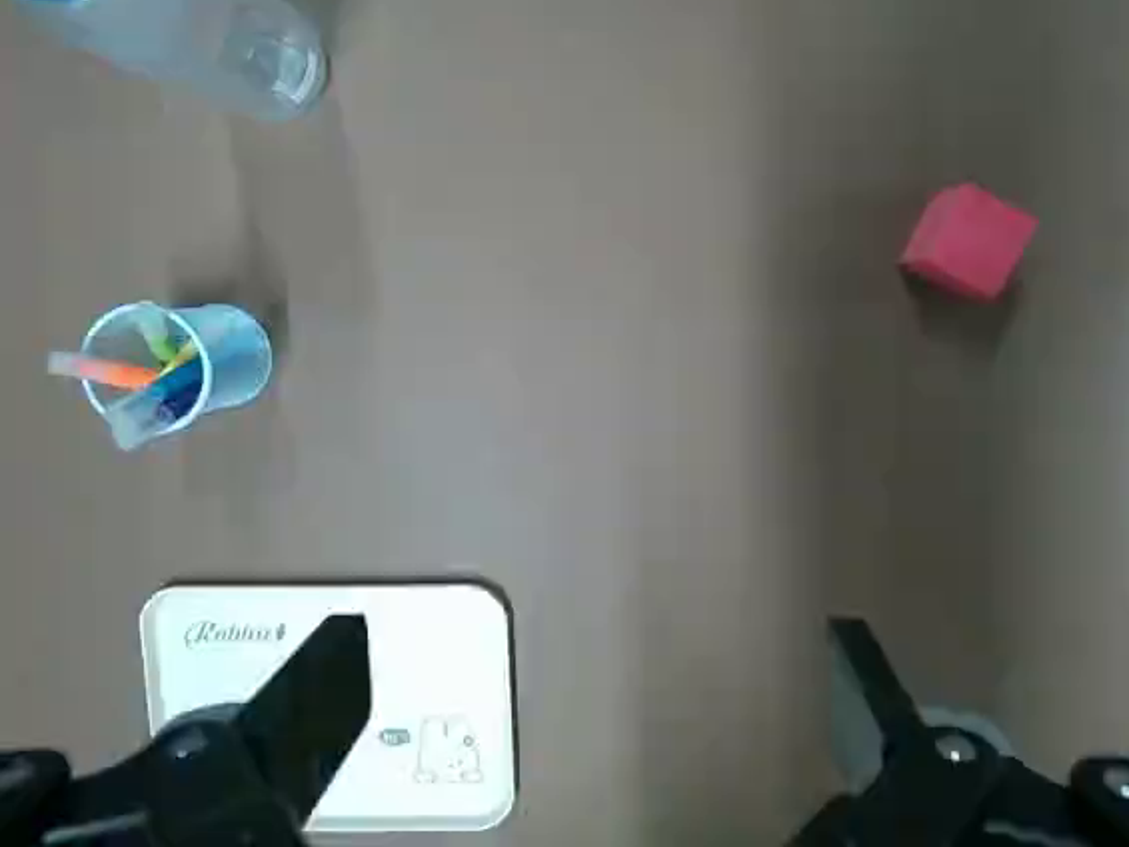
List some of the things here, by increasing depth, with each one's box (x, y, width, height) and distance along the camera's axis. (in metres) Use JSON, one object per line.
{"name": "orange marker", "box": [48, 352, 110, 38], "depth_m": 0.518}
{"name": "blue marker", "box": [104, 360, 100, 91], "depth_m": 0.521}
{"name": "red cube", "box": [899, 184, 138, 116], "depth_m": 0.547}
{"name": "light blue cup", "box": [82, 302, 190, 147], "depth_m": 0.562}

